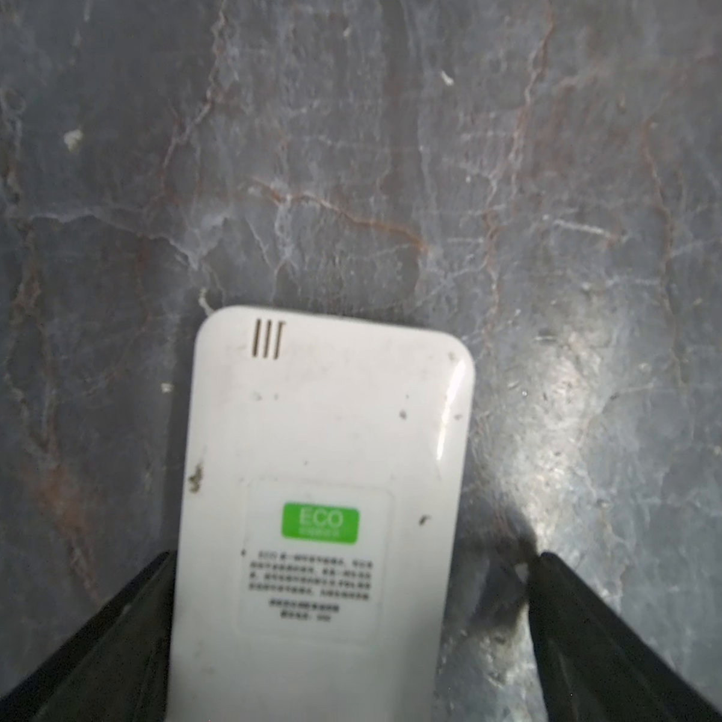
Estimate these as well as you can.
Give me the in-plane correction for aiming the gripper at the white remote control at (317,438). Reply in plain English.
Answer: 0.6 cm to the left and 3.7 cm up to line up with the white remote control at (317,438).
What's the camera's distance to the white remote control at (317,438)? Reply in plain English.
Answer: The white remote control at (317,438) sits about 8.0 cm away.
